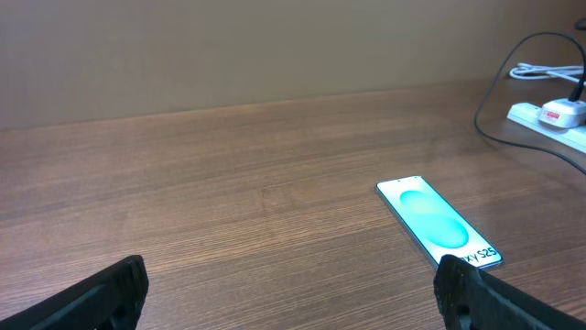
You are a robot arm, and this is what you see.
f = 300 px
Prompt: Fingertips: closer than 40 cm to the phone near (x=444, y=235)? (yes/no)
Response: Yes

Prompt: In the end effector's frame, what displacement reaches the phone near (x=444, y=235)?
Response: 16.2 cm right / 13.4 cm down / 18.2 cm forward

